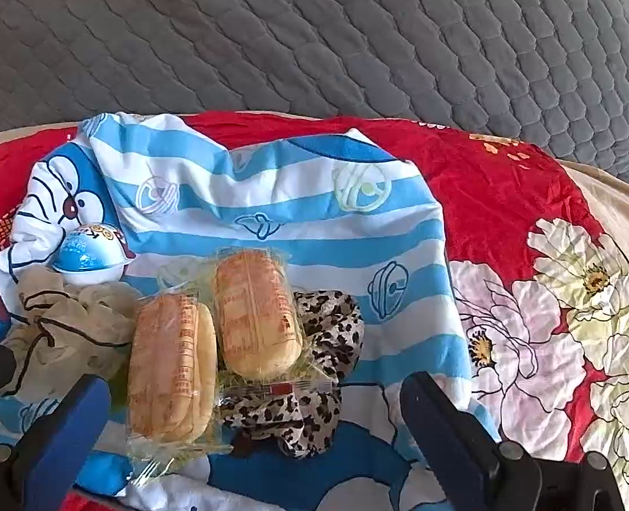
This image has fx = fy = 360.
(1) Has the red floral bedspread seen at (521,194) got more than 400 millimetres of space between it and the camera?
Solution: No.
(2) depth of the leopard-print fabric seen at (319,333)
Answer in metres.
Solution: Approx. 0.180 metres.
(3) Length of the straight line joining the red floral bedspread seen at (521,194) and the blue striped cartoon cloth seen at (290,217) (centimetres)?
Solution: Approx. 24.6 centimetres.
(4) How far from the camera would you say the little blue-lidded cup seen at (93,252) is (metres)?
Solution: Approx. 0.194 metres.
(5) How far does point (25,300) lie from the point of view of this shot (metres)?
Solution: Approx. 0.144 metres.
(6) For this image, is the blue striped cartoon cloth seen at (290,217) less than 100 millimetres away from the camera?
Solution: No.
